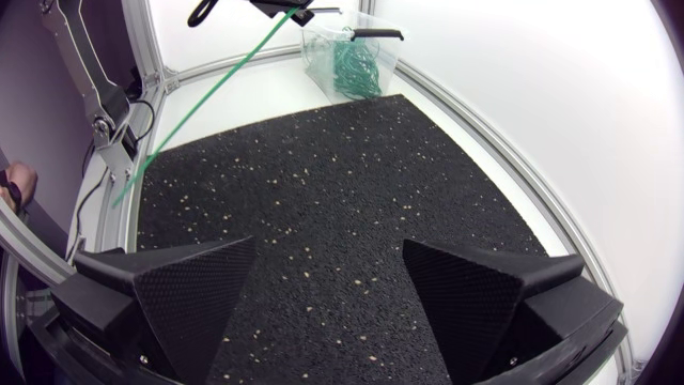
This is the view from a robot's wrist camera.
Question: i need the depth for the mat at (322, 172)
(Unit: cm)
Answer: 37.1 centimeters

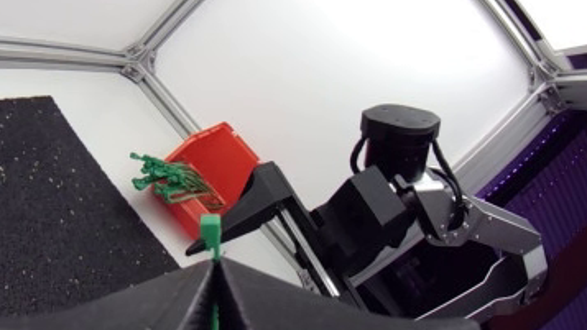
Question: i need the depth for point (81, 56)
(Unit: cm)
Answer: 61.5 centimeters

